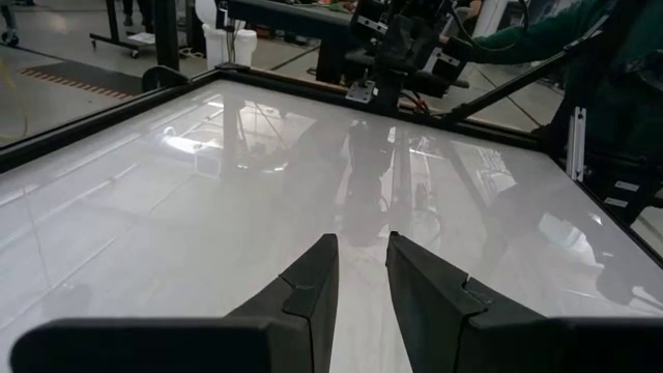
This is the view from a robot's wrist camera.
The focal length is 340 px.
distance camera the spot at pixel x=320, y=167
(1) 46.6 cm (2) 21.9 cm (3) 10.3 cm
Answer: (1)
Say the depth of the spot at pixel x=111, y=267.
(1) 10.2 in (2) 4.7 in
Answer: (1)
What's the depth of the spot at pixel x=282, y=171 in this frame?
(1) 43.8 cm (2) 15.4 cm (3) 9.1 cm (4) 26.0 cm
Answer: (1)
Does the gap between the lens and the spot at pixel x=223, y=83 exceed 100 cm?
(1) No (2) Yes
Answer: (1)
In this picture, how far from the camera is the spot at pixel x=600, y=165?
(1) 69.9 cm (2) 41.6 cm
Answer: (1)
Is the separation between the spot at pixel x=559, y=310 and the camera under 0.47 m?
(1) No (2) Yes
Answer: (2)
